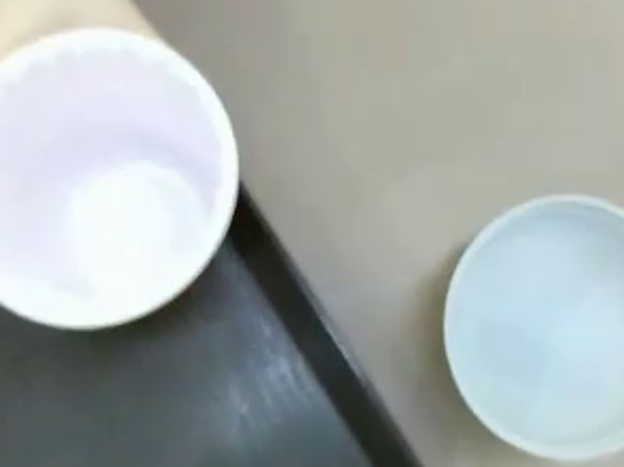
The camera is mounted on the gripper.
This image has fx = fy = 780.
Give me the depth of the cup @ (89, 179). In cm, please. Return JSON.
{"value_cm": 30.7}

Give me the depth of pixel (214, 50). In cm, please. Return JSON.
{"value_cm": 38.1}

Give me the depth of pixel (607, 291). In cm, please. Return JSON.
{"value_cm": 36.1}

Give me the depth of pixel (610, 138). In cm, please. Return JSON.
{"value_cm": 37.8}

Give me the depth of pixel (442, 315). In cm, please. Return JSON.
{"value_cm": 36.2}

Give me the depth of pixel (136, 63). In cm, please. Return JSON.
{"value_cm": 26.9}

